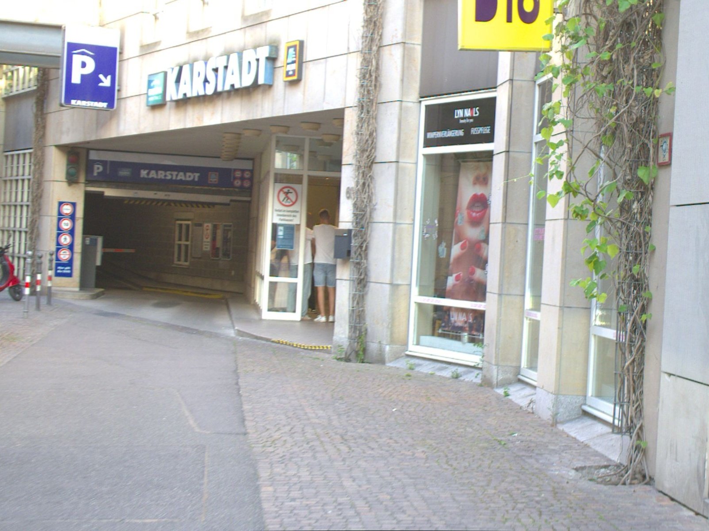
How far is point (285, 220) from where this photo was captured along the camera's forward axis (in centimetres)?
2531

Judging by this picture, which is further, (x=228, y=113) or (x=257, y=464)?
(x=228, y=113)

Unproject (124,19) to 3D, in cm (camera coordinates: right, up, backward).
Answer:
(-439, 467, -2903)

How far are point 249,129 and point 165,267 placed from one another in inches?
654

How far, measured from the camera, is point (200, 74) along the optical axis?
2473 cm

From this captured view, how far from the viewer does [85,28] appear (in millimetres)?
27922

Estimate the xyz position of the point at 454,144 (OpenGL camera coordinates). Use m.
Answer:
(1.20, 1.44, -18.18)

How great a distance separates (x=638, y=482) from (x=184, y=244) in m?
31.1

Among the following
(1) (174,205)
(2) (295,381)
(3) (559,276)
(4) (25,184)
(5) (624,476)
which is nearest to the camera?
(5) (624,476)

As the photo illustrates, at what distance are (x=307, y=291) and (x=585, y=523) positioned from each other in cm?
1737

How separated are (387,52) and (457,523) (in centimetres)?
1156

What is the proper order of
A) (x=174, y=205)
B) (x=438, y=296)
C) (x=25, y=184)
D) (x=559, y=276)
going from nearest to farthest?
(x=559, y=276) < (x=438, y=296) < (x=25, y=184) < (x=174, y=205)

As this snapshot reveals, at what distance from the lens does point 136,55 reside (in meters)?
28.3

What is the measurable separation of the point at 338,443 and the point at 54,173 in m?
23.0

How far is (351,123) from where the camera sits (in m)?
21.6

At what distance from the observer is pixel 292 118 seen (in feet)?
74.0

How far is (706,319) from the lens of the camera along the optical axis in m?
8.62

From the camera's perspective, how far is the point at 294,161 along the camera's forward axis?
25408mm

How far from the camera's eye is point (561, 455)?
1091cm

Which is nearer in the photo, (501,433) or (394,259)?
(501,433)

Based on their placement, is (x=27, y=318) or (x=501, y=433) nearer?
(x=501, y=433)

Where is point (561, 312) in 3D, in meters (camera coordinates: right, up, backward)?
(1.79, -0.40, -13.17)

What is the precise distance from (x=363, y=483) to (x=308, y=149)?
16.3 metres
